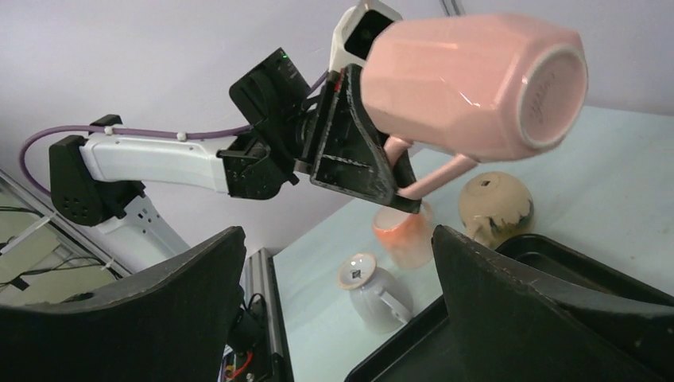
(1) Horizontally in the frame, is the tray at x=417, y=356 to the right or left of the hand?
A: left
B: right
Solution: B
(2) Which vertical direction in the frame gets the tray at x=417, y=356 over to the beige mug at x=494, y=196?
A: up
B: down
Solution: A
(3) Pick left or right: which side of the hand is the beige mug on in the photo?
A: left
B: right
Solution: B
